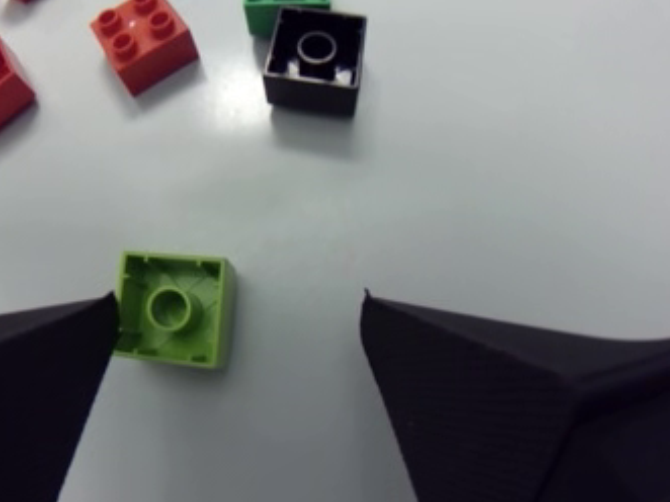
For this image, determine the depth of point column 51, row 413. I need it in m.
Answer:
0.070m
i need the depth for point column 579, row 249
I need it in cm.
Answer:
15.7cm
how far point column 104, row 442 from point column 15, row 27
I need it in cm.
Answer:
19.5cm
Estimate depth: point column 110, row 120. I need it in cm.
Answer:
15.6cm
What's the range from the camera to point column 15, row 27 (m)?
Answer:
0.163m
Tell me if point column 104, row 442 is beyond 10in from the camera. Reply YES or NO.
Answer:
NO
